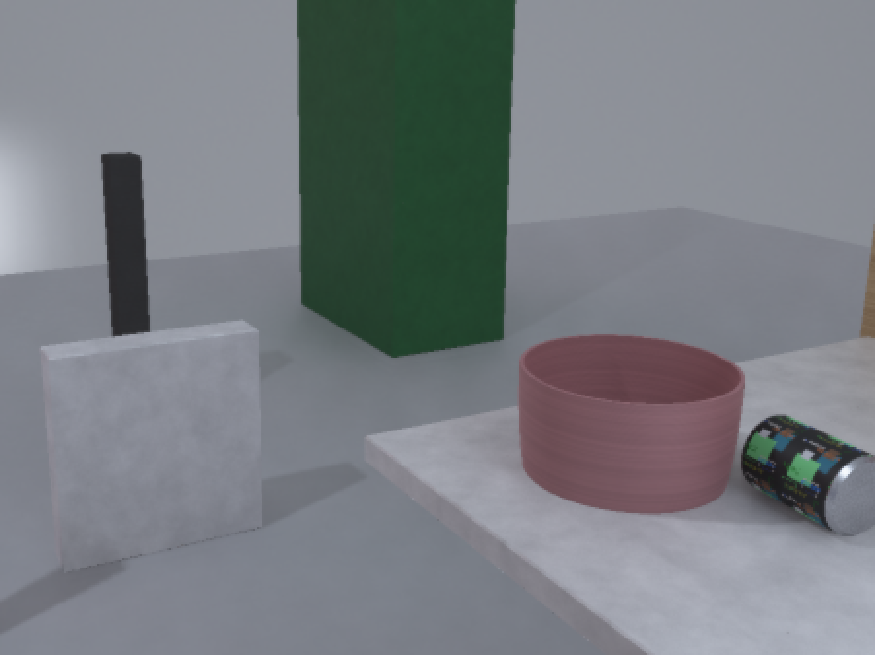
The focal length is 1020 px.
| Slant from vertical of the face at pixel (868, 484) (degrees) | 0 degrees |
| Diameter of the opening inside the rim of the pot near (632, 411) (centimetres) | 20.3 centimeters |
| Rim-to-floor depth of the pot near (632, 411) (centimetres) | 10.1 centimeters |
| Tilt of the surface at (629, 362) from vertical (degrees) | 1 degree |
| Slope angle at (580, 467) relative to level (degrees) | 85 degrees |
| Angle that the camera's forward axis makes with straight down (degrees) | 73 degrees |
